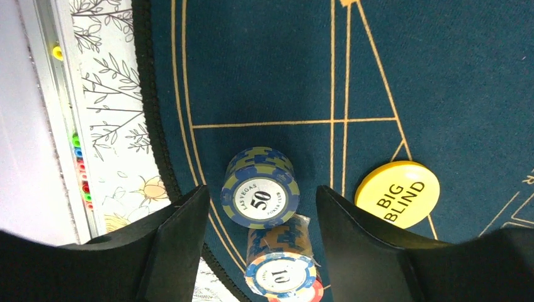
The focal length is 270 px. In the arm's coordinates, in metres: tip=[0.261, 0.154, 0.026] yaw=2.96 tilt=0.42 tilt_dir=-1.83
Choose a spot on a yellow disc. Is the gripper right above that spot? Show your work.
Yellow disc: pixel (397, 192)
Where the gripper would land: (264, 187)
Error right in the picture ≈ 0.079 m
Error up in the picture ≈ -0.009 m
Picture right, in the arm's axes = (cos(yaw), sin(yaw)) = (cos(2.96), sin(2.96)) = (-0.984, 0.181)
Picture up, in the arm's axes = (-sin(yaw), cos(yaw)) = (-0.181, -0.984)
Move = error right × picture right + error up × picture up = 0.079 × (-0.984, 0.181) + (-0.009) × (-0.181, -0.984) = (-0.076, 0.023) m
Target = tip + move = (0.261, 0.154) + (-0.076, 0.023) = (0.185, 0.177) m
Distance to move = √((-0.076)² + 0.023²) = 0.079 m
Lined up (within 0.02 m)? 0.079 ≥ 0.02, so no
